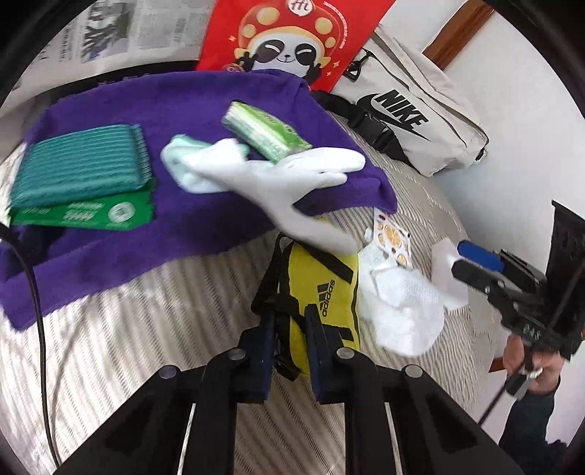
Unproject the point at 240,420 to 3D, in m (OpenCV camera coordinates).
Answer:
(-0.030, 0.104, 0.110)

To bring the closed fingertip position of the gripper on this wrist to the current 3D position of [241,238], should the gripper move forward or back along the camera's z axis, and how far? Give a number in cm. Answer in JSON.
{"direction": "forward", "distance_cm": 2.4}

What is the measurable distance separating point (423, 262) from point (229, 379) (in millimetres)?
266

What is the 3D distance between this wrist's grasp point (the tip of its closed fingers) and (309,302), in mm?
15

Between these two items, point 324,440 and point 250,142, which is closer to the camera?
point 324,440

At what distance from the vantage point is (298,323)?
0.111 m

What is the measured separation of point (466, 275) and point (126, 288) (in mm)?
257

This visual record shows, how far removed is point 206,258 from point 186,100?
0.640 feet

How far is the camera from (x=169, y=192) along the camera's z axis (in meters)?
0.148

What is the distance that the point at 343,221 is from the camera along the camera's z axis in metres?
0.213

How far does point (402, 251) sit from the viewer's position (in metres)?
0.231

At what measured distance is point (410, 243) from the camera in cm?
25.0

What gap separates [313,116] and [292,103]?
0.130 ft

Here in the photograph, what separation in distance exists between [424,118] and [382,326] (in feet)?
1.156

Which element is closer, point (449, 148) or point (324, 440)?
point (324, 440)

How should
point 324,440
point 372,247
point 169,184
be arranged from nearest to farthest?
1. point 324,440
2. point 169,184
3. point 372,247

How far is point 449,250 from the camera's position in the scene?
0.764 feet

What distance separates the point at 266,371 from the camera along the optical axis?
72mm

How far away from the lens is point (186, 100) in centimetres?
19.3

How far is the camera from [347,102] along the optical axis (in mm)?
315

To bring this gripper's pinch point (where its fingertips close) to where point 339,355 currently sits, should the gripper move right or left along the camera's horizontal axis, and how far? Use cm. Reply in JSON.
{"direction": "right", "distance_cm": 1.9}

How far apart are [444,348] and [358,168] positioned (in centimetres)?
22.7

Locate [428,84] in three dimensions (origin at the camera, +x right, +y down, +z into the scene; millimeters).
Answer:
(255, -311, 261)

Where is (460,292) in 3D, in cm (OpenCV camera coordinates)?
(20.5, 4.6, 20.9)

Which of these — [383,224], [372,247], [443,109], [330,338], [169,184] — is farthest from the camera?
[443,109]

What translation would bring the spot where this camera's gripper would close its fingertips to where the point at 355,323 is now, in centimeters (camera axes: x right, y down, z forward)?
(4.4, 1.2, 1.0)

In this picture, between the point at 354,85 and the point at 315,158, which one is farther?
the point at 354,85
